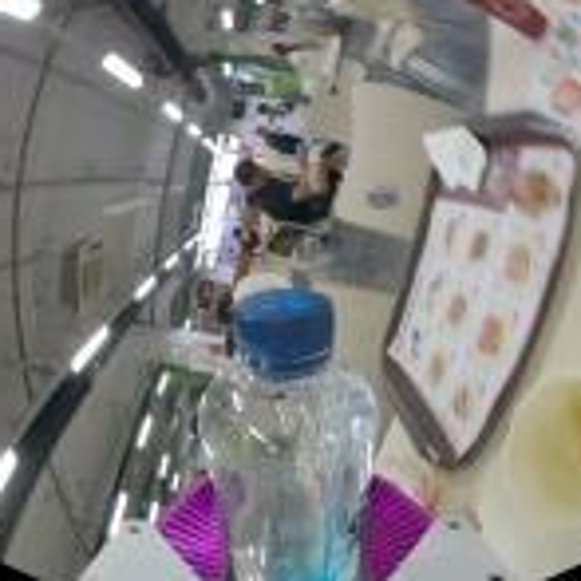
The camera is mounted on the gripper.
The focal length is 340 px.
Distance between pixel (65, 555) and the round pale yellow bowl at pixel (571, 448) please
6.026m.
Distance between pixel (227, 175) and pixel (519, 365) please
7.860m.
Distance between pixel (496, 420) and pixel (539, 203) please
0.231m.
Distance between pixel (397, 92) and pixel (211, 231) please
7.332m.
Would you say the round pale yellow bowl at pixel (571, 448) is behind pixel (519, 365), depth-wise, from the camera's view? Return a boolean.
False
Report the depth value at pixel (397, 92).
0.631m.
